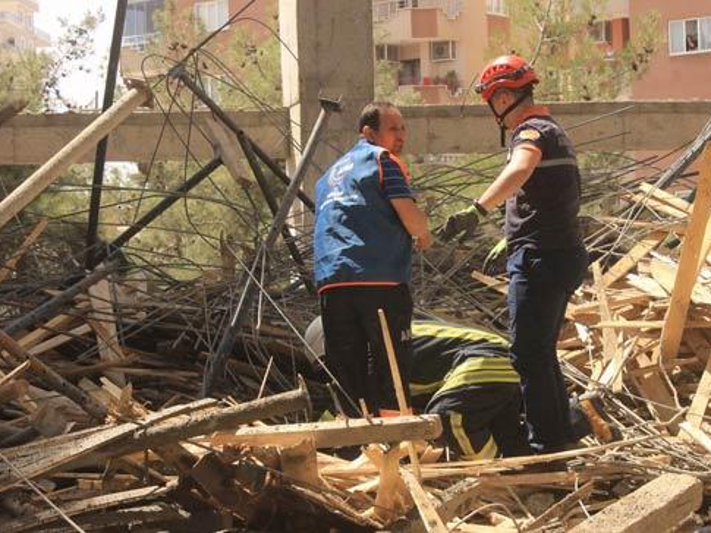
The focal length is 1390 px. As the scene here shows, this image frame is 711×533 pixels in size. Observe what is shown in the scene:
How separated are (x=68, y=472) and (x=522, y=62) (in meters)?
2.54

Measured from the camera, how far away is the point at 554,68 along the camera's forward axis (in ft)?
80.0

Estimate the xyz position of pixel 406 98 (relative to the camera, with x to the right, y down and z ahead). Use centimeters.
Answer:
(90, -296, 2456)

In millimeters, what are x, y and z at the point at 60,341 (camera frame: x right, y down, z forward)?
(-1561, 400, 7392)

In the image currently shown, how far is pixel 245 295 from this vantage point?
6947mm

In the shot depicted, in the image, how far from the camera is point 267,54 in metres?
21.9

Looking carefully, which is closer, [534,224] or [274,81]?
[534,224]

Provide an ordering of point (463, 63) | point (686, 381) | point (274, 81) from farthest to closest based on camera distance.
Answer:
1. point (463, 63)
2. point (274, 81)
3. point (686, 381)

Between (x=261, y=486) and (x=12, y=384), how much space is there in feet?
3.18

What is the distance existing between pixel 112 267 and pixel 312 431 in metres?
3.52

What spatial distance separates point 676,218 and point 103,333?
135 inches

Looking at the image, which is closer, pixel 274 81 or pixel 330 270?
pixel 330 270

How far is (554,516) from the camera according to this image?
5.00 m

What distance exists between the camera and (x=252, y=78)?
21.6m

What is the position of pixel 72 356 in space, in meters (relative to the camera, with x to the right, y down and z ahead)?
(-1.53, 0.49, 7.53)

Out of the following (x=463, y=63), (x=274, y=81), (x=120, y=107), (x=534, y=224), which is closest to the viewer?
(x=120, y=107)

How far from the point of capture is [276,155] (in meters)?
13.4

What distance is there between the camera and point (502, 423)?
602cm

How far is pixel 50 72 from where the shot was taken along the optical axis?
2331 cm

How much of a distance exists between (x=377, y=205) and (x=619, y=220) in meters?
2.97

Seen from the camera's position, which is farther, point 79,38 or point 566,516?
point 79,38

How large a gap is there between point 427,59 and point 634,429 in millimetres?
40103

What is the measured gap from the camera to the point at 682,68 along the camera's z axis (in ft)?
125
